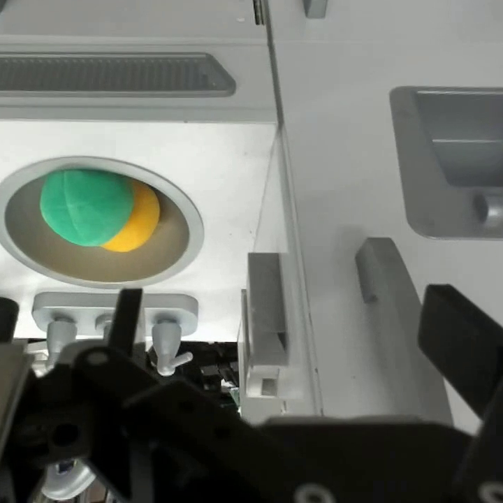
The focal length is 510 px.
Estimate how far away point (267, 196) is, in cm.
34.2
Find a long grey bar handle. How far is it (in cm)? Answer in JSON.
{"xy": [391, 299], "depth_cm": 21.5}
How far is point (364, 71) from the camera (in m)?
0.347
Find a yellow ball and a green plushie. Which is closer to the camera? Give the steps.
Yellow ball: pixel (136, 231), depth ≈ 40.8 cm
Green plushie: pixel (86, 194), depth ≈ 34.4 cm
Compare the depths: 34.4 < 40.8
Closer: green plushie
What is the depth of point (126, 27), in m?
0.371
